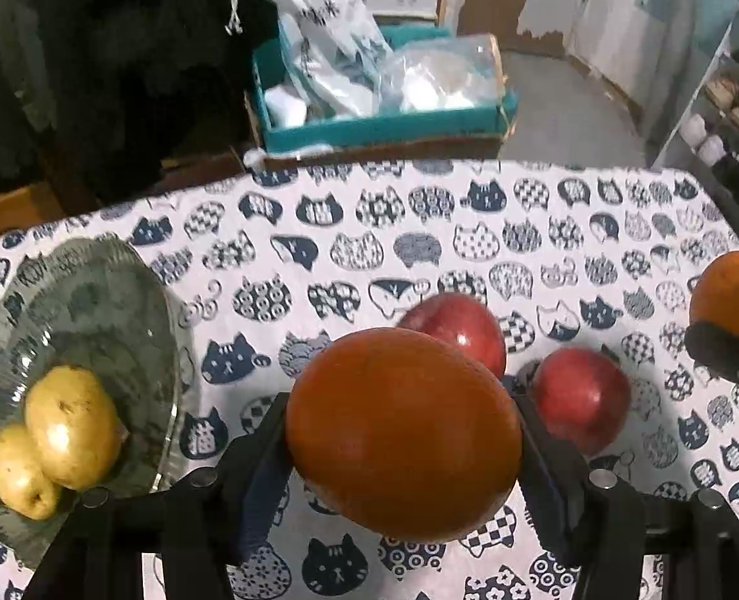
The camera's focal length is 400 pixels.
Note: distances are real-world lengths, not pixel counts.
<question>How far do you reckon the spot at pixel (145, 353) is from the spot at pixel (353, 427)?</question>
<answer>It comes to 0.242 meters.</answer>
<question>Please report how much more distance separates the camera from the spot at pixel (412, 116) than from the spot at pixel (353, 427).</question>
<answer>Something like 0.370 meters.</answer>
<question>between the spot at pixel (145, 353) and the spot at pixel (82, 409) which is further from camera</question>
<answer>The more distant is the spot at pixel (145, 353).</answer>
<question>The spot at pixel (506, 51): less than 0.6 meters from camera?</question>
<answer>No.</answer>
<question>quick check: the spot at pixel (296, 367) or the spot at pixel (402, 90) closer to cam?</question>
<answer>The spot at pixel (296, 367) is closest.</answer>
